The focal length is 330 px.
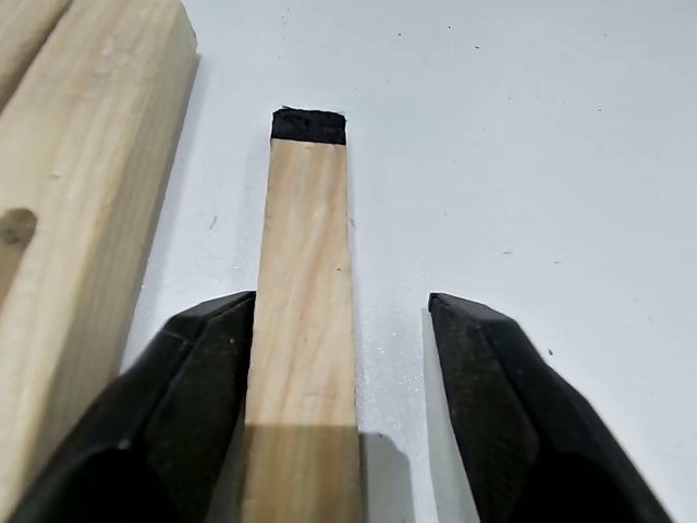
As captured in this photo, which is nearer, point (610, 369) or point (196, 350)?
point (196, 350)

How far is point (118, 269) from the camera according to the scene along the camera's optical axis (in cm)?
8.7

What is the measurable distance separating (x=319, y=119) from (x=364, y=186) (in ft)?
0.088

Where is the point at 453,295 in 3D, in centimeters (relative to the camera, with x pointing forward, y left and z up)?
(10.0, -3.2, -0.5)

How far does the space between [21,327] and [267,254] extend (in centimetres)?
5.4

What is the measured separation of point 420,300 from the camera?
104mm

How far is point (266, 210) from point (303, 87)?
7.2 cm

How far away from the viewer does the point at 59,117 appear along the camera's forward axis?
0.305ft

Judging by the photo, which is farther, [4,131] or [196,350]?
[4,131]

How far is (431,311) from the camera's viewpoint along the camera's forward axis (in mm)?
100

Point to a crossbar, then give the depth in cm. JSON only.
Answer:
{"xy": [309, 250], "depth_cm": 9.2}

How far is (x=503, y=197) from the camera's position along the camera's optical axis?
0.409 feet

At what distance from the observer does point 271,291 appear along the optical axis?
86 mm

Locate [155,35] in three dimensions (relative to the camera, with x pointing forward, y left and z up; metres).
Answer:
(0.111, 0.065, 0.083)

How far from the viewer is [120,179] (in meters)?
0.088

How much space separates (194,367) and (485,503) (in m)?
0.066

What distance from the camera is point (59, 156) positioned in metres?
0.087
